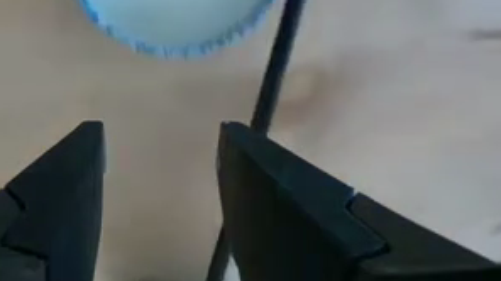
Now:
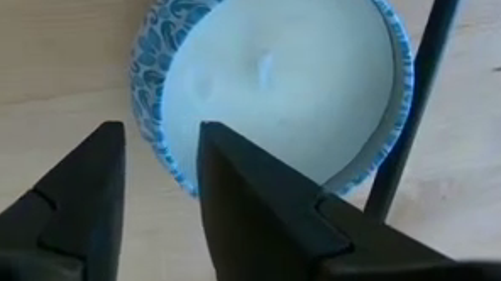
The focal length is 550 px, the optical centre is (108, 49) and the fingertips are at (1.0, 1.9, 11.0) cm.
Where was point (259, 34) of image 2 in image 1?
out of view
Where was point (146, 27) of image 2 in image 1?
out of view
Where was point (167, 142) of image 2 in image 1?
out of view
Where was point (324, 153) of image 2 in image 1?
[227, 5]
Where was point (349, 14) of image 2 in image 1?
out of view
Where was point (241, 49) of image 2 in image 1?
out of view
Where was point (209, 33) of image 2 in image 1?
out of view
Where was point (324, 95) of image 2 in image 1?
out of view
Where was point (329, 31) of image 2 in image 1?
out of view
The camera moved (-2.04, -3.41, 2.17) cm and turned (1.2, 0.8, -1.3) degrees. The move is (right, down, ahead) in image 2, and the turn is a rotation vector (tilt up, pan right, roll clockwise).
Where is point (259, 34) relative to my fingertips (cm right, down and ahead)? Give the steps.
In image 1: out of view, so can't triangulate
Depth ~ 11.9 cm
Right of the camera = (x - centre x) * depth / focal length = (259 - 108) * 11.9 / 550 = 3.3 cm
Down from the camera = (y - centre y) * depth / focal length = (34 - 49) * 11.9 / 550 = -0.3 cm
From the fingertips = (right, down, depth) - fingertips = (3.3, -0.3, 11.9) - (1.0, 1.9, 11.0) = (2.3, -2.2, 0.9) cm
If I closed now, would that point be between the fingertips? no
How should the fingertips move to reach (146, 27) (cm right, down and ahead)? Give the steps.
In image 1: out of view, so can't triangulate
Depth ~ 12.2 cm
Right of the camera = (x - centre x) * depth / focal length = (146 - 108) * 12.2 / 550 = 0.8 cm
Down from the camera = (y - centre y) * depth / focal length = (27 - 49) * 12.2 / 550 = -0.5 cm
From the fingertips = (right, down, depth) - fingertips = (0.8, -0.5, 12.2) - (1.0, 1.9, 11.0) = (-0.2, -2.4, 1.2) cm
If I closed now, would that point be between the fingertips? no
